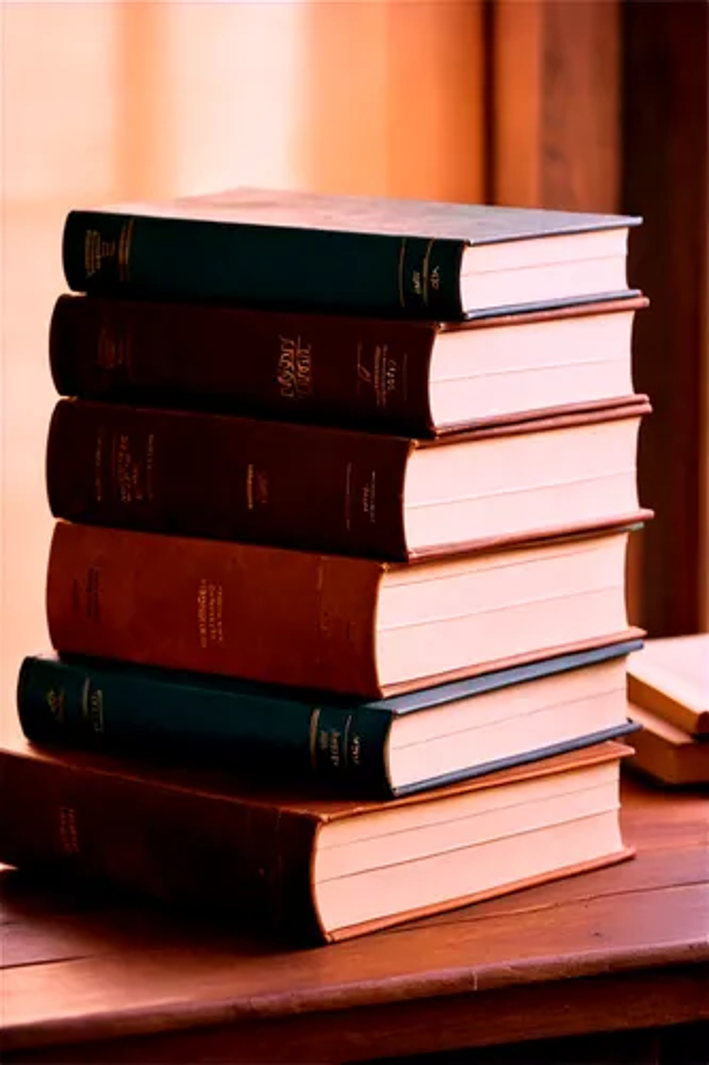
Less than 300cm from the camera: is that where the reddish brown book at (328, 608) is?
yes
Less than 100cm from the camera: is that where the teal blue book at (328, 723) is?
no
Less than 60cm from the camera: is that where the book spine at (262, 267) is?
no
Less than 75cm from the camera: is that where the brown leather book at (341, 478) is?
no
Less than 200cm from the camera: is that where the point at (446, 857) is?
yes
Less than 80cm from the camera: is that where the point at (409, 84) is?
no
